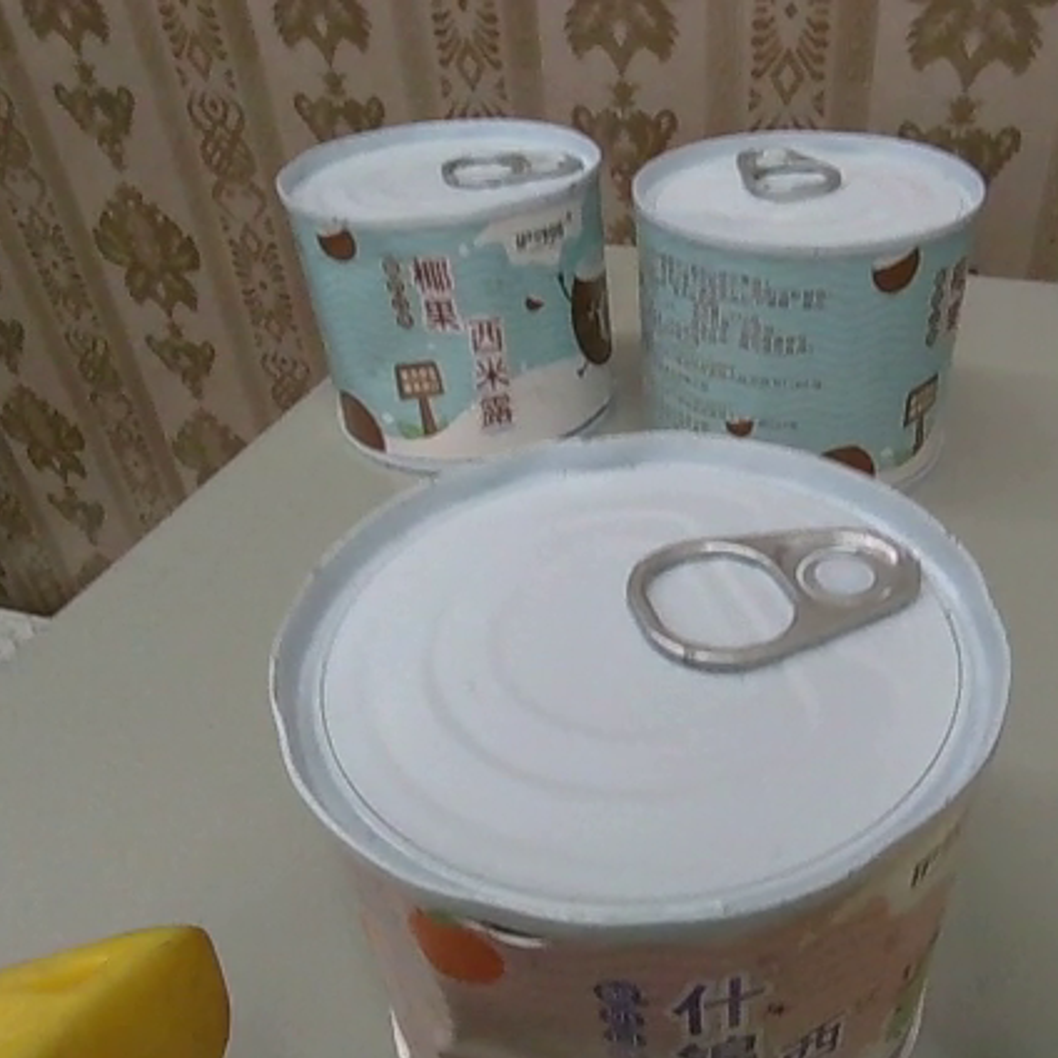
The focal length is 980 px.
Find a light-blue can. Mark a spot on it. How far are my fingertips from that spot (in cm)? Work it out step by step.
Where the fingertips would meet: at (670, 969), depth ~ 9.3 cm
Light-blue can: at (804, 255), depth ~ 18.3 cm
Forward = object depth - fingertip depth = 18.3 - 9.3 = 9.0 cm
Right of the fingertips ~ 2.6 cm
Down from the fingertips ~ -10.0 cm
Straight-line distance = sqrt(forward**2 + right**2 + down**2) = sqrt(9.0**2 + 2.6**2 + (-10.0)**2) = 13.7 cm
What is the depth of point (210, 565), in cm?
21.1
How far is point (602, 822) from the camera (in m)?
0.082
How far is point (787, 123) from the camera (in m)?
0.404
